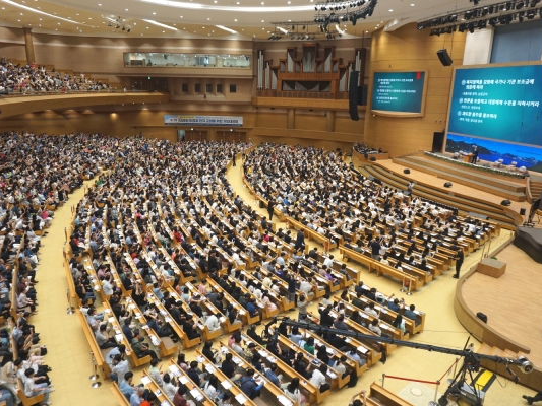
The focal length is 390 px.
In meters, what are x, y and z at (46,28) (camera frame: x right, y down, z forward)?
(-15.53, -12.05, 26.96)

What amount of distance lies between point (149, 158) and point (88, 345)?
51.7 ft

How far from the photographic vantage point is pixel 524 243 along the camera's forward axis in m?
11.1

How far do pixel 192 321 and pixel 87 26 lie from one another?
25.1 meters

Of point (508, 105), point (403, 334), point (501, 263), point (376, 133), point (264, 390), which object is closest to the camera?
point (264, 390)

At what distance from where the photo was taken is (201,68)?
28.9m

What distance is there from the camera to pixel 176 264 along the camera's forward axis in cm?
993

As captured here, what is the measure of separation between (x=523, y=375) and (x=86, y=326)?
7.61 meters

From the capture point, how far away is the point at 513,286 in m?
9.08

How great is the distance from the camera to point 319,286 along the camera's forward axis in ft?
30.4

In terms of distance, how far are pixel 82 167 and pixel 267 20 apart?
12.9m

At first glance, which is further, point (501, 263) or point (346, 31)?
point (346, 31)

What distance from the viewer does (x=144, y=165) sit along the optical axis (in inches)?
801

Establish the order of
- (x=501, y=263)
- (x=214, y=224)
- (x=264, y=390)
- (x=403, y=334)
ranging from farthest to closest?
(x=214, y=224), (x=501, y=263), (x=403, y=334), (x=264, y=390)

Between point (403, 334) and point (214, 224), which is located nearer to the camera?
point (403, 334)

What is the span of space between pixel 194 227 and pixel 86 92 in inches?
678

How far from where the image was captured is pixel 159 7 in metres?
19.9

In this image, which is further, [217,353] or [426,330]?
[426,330]

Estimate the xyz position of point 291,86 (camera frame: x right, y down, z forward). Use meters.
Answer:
(1.55, -8.86, 29.71)

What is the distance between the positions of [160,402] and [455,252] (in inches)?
341

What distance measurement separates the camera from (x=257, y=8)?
2020 centimetres

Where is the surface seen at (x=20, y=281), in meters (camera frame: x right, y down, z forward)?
(-5.58, 1.76, 8.70)

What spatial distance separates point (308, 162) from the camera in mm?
22847
